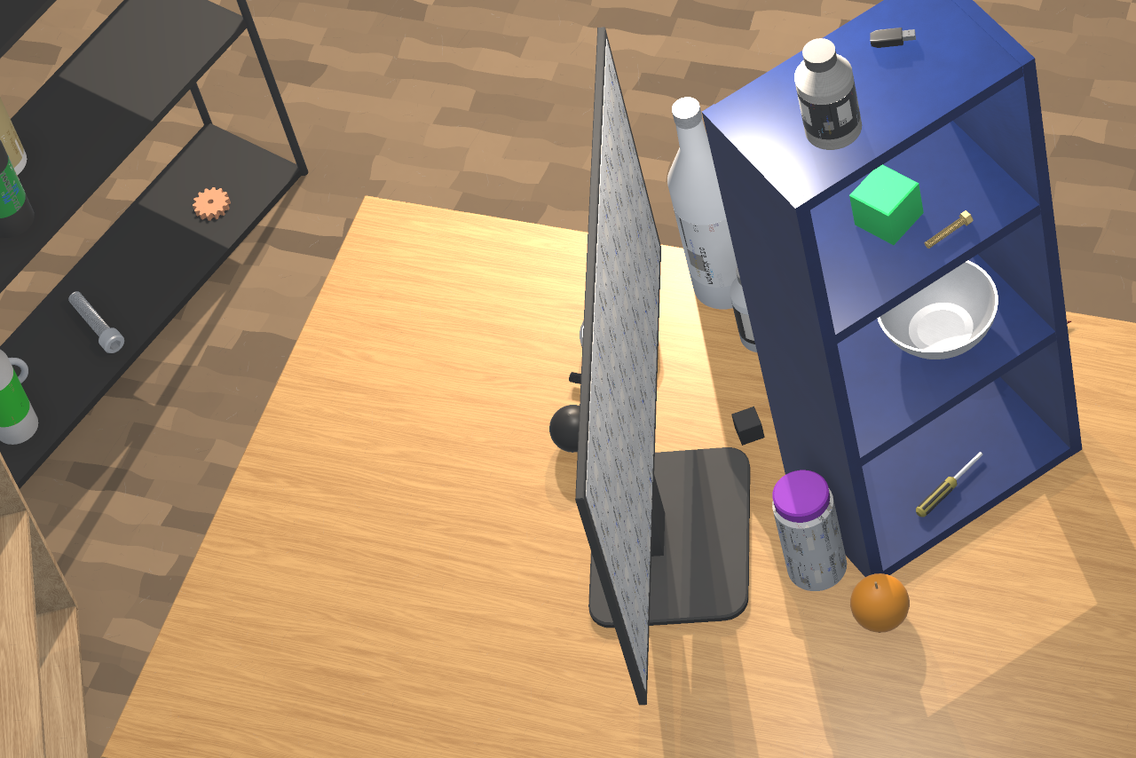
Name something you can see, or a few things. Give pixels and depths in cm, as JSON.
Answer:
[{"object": "jar", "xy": [808, 531], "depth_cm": 384.2}, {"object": "cube", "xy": [887, 204], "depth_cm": 362.0}]

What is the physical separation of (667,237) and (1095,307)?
59.6 cm

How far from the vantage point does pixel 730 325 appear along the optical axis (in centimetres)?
416.8

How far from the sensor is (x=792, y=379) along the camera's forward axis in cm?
375.9

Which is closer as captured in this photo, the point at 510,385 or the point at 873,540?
the point at 873,540

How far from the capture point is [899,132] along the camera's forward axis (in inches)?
136.47

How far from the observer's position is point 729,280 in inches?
163.13

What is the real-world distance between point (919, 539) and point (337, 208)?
1.524 metres

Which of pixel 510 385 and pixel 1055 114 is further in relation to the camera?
pixel 1055 114

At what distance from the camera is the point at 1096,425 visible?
3999 mm

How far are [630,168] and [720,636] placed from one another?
1.636ft

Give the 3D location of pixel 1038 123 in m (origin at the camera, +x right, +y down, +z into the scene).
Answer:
(0.447, -0.242, 3.561)

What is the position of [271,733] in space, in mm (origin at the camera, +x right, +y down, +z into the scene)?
(-313, 374, 3952)

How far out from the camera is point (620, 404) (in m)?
3.706

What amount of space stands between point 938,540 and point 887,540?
54 mm

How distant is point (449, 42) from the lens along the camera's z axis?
5383mm

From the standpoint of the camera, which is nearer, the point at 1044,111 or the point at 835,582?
the point at 835,582

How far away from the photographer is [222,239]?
5219 mm
